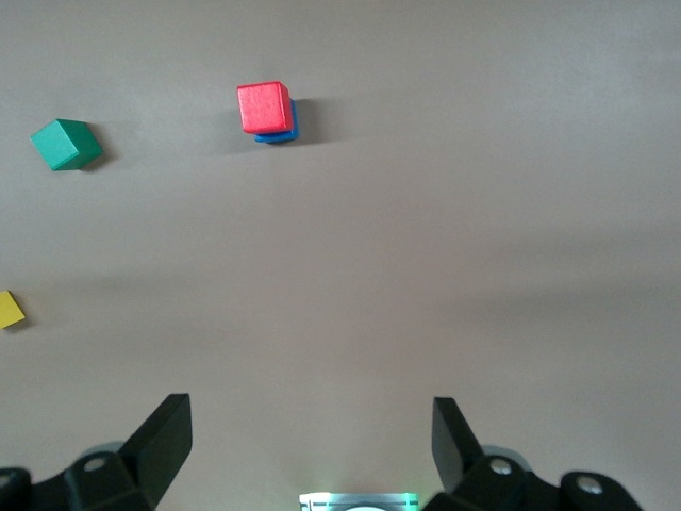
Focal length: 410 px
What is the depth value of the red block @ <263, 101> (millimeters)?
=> 453 mm
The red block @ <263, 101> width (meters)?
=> 0.055 m
